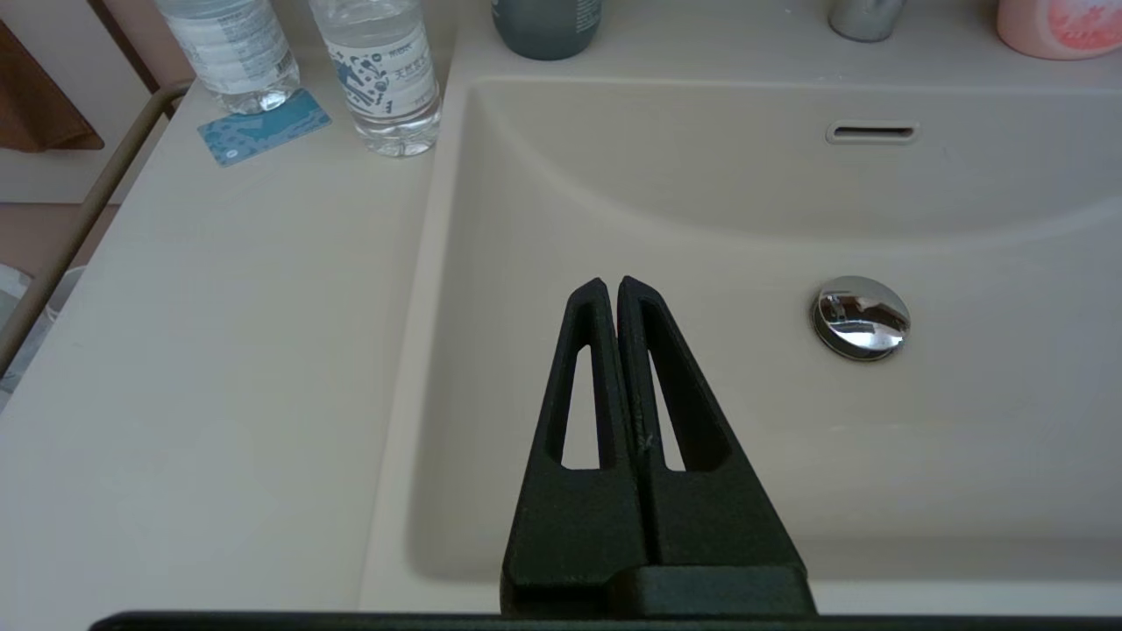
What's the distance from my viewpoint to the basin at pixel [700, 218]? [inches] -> 18.1 inches
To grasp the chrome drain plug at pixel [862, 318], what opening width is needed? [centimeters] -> 6.9 centimeters
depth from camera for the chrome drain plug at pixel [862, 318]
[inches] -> 16.4 inches
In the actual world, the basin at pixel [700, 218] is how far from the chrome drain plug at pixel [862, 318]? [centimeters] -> 14.3 centimeters
